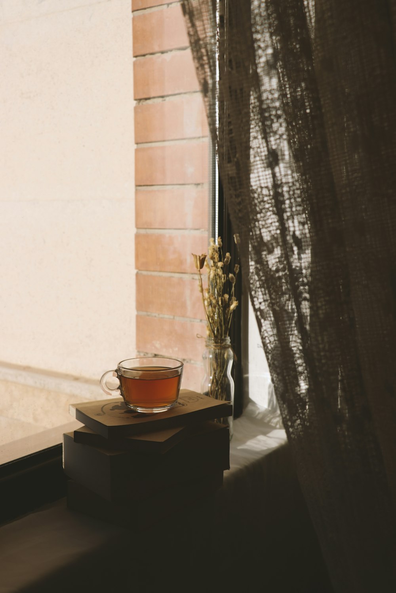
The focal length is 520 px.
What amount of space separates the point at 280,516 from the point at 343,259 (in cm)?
66

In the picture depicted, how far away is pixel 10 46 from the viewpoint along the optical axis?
828 mm

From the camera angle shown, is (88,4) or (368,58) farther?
(88,4)

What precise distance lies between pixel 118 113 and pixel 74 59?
15 centimetres

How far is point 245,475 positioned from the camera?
1008 mm

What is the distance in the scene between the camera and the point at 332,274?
0.71m

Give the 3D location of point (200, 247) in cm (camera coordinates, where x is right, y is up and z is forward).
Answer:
(1, 11, 121)

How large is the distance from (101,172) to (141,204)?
5.0 inches

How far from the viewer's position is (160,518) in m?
0.77

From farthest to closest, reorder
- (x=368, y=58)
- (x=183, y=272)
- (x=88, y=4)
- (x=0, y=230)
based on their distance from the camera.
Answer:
(x=183, y=272) > (x=88, y=4) > (x=0, y=230) > (x=368, y=58)

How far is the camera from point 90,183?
109 cm

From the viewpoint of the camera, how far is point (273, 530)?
1.09 meters

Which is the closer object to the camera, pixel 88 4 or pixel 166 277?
pixel 88 4

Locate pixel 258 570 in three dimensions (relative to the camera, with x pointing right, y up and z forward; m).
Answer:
(0.12, -0.54, 1.04)

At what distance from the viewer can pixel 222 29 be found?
27.8 inches

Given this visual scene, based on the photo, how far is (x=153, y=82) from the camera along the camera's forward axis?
1169 millimetres

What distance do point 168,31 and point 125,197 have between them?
0.37 m

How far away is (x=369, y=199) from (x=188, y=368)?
680 mm

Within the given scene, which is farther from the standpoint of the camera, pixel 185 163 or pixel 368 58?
pixel 185 163

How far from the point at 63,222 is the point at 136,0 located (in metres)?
0.52

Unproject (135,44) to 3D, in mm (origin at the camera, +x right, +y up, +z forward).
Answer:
(-138, 555, 1153)

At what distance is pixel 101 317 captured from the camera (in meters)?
1.15

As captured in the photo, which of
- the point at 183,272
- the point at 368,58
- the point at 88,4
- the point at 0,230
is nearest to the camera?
the point at 368,58
